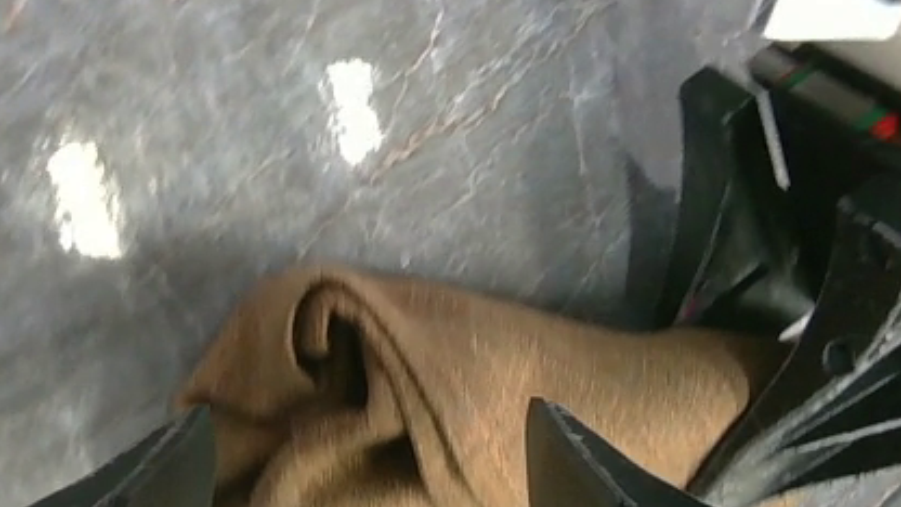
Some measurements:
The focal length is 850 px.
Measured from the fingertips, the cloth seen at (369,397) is 3.2 cm away.
